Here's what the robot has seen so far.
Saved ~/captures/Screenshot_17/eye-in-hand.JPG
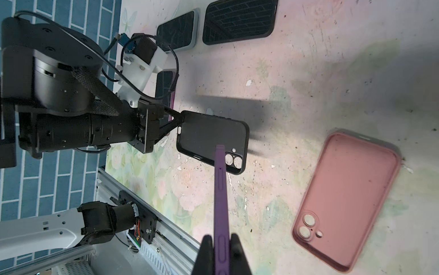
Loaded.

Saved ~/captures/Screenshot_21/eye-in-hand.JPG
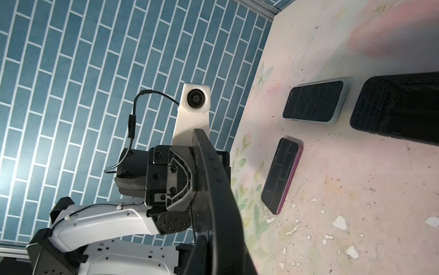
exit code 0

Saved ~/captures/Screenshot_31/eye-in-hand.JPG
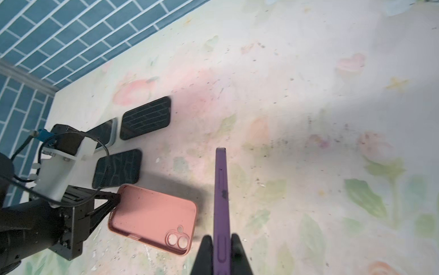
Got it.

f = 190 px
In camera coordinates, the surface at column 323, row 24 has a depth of 34.5 cm.
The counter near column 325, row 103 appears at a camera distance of 29.9 cm.
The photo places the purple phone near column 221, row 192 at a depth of 9.6 cm.
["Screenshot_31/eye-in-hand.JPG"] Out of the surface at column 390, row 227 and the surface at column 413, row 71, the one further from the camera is the surface at column 413, row 71.
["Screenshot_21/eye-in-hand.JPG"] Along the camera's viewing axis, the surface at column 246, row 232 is 48.9 cm out.
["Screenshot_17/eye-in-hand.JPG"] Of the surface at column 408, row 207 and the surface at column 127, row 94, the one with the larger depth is the surface at column 127, row 94.
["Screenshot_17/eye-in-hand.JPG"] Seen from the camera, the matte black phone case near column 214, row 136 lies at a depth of 29.4 cm.
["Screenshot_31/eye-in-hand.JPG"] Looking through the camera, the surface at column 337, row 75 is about 30.6 cm away.
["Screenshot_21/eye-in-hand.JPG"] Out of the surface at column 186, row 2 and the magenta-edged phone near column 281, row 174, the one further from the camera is the surface at column 186, row 2.
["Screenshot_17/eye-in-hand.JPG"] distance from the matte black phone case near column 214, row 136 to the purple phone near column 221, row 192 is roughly 19.3 cm
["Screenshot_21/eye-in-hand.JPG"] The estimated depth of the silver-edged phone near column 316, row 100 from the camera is 36.8 cm.
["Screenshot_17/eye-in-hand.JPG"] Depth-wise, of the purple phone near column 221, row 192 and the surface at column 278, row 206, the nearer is the purple phone near column 221, row 192.
